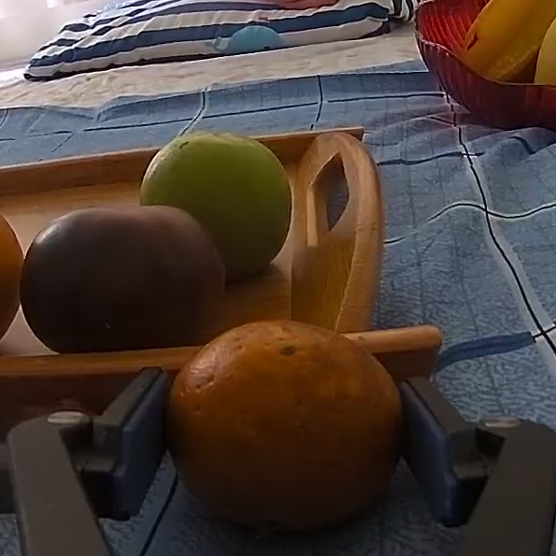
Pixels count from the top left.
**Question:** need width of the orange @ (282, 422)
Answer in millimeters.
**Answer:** Around 44 mm across.

